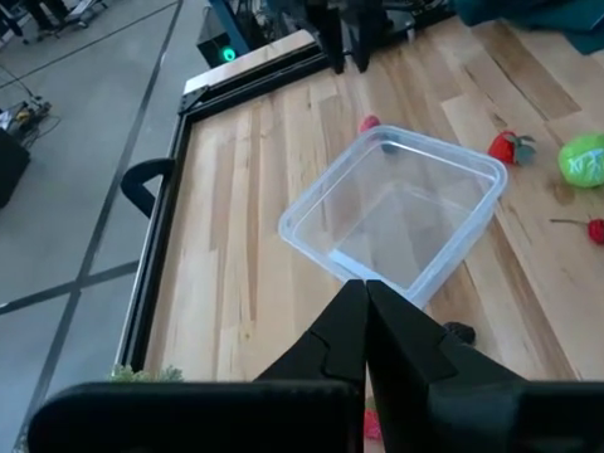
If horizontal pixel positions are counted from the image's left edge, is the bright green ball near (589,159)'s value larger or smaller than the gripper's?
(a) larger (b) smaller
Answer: a
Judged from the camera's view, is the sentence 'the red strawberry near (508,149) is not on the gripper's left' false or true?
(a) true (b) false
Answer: a
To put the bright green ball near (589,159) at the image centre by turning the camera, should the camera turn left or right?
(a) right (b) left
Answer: a
